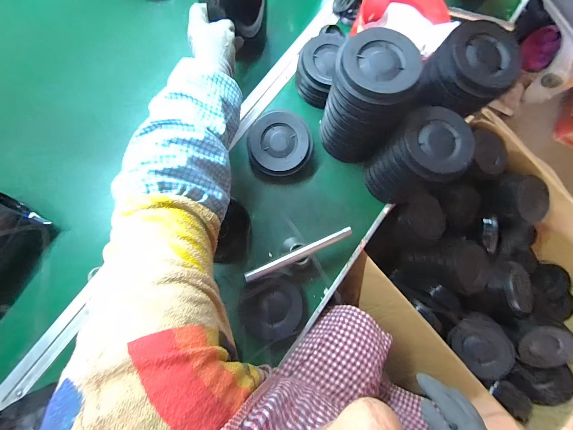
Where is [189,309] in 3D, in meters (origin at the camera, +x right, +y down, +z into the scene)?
(-0.080, 0.078, 0.212)

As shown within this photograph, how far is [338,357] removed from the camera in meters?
0.437

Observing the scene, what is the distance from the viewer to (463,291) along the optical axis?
587 mm

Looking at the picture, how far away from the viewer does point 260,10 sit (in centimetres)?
47.0

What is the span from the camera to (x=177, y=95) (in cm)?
32.8

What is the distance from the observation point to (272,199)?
0.507 m

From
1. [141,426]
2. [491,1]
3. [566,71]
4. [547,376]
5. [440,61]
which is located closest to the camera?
[141,426]

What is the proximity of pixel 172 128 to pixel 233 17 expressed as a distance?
281 mm

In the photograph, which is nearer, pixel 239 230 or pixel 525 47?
pixel 239 230

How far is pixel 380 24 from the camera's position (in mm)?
567

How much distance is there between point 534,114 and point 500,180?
3.773ft

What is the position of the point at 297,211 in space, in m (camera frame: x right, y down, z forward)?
(0.022, -0.007, 0.515)

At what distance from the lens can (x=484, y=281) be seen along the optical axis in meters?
0.595

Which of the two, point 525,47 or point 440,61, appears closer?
point 440,61

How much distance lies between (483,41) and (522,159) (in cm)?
42.6

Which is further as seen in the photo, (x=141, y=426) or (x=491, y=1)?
(x=491, y=1)

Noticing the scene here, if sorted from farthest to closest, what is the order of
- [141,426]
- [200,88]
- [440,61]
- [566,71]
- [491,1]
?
[566,71] → [491,1] → [440,61] → [200,88] → [141,426]

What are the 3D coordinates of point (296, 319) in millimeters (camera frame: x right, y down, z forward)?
(18, 190, 462)

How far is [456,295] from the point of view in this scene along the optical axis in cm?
59.1

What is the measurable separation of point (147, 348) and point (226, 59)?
37.7 cm

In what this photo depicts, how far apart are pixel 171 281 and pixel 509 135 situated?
81.9 centimetres

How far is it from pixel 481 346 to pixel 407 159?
0.500 meters

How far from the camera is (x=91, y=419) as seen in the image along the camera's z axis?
0.458 ft
